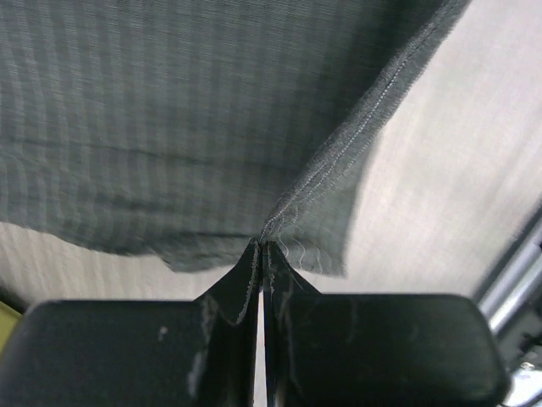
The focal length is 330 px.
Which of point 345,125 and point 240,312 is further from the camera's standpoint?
point 345,125

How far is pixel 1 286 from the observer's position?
0.274 m

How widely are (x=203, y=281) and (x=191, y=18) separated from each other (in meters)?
0.189

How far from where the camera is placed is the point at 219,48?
0.172 meters

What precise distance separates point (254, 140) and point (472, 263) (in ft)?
0.649

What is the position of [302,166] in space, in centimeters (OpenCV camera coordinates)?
(1.9, -2.4, 20.5)

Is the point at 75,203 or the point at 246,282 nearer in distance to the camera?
the point at 246,282

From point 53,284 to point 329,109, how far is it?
261 mm

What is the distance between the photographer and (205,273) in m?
0.266

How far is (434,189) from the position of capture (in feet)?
0.730

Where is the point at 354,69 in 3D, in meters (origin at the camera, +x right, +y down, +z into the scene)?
(0.044, -0.072, 0.175)

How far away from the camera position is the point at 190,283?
0.272 metres

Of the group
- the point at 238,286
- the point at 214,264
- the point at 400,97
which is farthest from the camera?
the point at 214,264

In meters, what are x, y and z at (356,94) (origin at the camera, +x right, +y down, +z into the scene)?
(0.047, -0.061, 0.182)

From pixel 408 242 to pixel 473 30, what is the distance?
14.2cm

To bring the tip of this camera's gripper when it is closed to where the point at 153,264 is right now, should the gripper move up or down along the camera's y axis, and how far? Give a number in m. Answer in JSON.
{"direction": "down", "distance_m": 0.028}

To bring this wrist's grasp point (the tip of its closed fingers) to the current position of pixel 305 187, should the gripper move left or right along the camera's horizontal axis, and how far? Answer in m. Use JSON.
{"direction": "right", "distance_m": 0.025}

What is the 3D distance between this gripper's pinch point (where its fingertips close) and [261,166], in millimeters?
69

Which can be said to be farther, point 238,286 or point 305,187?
point 305,187

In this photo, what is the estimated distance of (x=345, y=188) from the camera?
0.725 ft

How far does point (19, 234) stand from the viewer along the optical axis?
0.247 meters

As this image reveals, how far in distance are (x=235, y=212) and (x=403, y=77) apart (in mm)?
128

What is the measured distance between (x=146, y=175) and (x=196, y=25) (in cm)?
9.6

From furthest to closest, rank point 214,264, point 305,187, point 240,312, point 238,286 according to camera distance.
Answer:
point 214,264, point 305,187, point 238,286, point 240,312

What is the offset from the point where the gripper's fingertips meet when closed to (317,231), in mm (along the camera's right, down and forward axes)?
(36, 1, 90)

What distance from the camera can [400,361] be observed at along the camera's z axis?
1.20 inches

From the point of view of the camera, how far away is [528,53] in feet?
0.578
